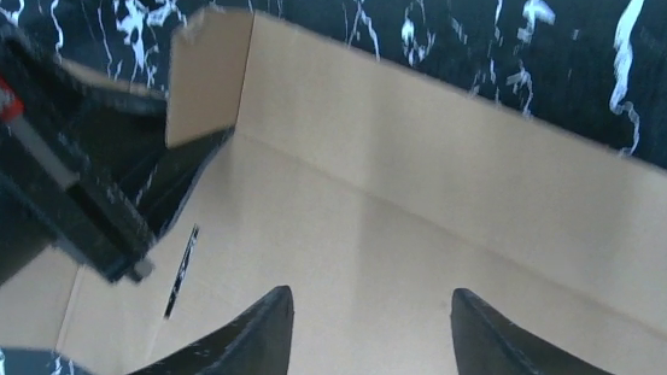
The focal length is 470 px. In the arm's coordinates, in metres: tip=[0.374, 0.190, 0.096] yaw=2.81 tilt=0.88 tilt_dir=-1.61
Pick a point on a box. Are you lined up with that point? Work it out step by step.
Box: pixel (375, 189)
Spot straight below the gripper: (429, 272)
Gap right in the image ≈ -0.025 m
Gap up in the image ≈ 0.040 m
Image right, in the arm's axes = (cos(yaw), sin(yaw)) = (cos(2.81), sin(2.81)) = (-0.946, 0.326)
Image up, in the arm's axes = (-sin(yaw), cos(yaw)) = (-0.326, -0.946)
Move = gap right * image right + gap up * image up = -0.025 * (-0.946, 0.326) + 0.040 * (-0.326, -0.946) = (0.011, -0.046) m
New position = tip + move = (0.374, 0.190) + (0.011, -0.046) = (0.385, 0.144) m
Length of the move = sqrt(0.011^2 + (-0.046)^2) = 0.047 m
Lined up (within 0.02 m)? 0.047 >= 0.02, so no
